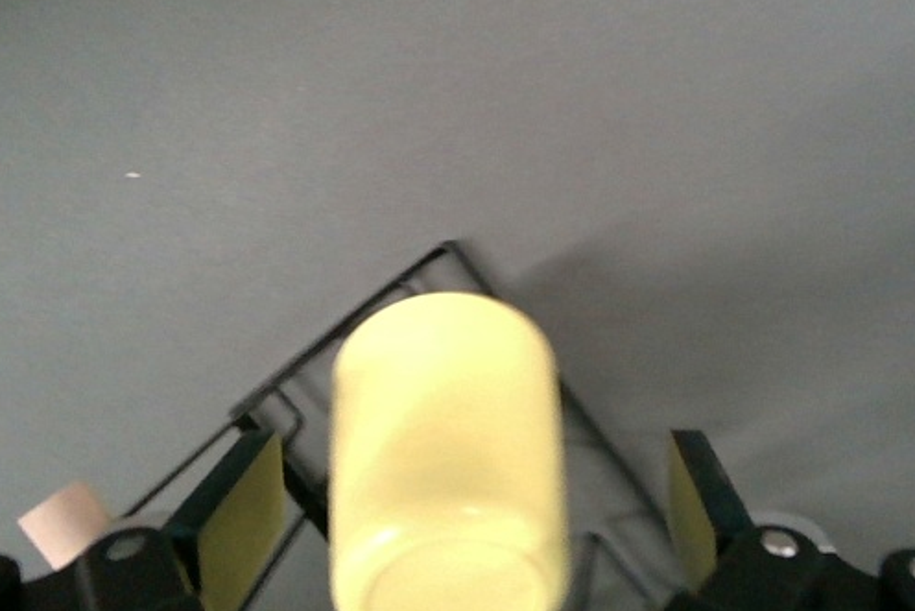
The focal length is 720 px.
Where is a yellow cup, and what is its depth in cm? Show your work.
Pixel: (447, 447)
Endpoints: (331, 471), (561, 471)
Size in the image = 561 - 331 = 230 px
Actual size ~ 5.4 cm
Depth = focal length * actual size / size in the image = 720 * 5.4 / 230 = 16.9 cm
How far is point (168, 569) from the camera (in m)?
0.103
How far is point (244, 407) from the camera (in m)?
0.332
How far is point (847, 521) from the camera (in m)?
0.315
